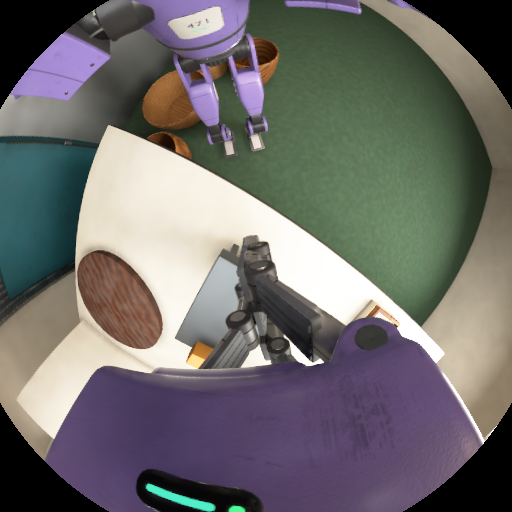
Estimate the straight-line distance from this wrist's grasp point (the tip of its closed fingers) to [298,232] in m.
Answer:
0.312

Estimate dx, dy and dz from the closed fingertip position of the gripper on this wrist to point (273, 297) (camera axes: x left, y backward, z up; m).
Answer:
(-0.004, 0.086, 0.009)

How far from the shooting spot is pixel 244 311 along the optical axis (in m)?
0.095

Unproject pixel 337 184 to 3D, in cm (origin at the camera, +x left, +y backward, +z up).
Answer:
(-64.5, -122.8, 56.5)

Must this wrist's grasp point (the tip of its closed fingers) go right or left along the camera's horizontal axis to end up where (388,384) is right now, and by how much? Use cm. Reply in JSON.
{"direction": "right", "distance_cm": 1.9}

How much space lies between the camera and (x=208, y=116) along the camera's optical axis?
56.5 centimetres

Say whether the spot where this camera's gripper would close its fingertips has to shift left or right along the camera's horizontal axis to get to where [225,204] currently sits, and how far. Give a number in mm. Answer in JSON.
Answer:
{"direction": "left", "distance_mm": 74}

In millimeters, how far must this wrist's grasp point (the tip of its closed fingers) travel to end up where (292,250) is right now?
315

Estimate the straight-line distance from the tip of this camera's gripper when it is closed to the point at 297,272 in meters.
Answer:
0.339

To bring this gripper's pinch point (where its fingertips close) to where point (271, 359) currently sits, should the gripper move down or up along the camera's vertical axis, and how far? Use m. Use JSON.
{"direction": "down", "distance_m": 0.042}

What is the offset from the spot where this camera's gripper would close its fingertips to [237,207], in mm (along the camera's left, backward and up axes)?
(46, -264, 138)

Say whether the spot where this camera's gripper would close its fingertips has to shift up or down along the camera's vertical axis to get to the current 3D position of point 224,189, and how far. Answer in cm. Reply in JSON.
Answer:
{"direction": "up", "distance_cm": 17.9}

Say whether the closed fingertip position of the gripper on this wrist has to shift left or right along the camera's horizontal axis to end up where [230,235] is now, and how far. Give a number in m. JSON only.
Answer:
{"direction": "left", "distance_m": 0.065}

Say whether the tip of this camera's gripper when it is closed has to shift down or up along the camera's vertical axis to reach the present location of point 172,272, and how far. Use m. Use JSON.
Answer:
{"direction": "down", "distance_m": 0.025}

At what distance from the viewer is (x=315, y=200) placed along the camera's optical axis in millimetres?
1279

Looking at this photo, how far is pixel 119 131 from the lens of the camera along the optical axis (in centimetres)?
32.1

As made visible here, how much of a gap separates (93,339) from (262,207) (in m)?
0.978

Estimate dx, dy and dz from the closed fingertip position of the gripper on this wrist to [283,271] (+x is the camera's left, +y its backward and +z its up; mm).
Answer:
(-71, -320, -18)

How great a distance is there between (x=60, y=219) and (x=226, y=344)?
1.588 m

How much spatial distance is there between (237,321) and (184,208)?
0.394 metres
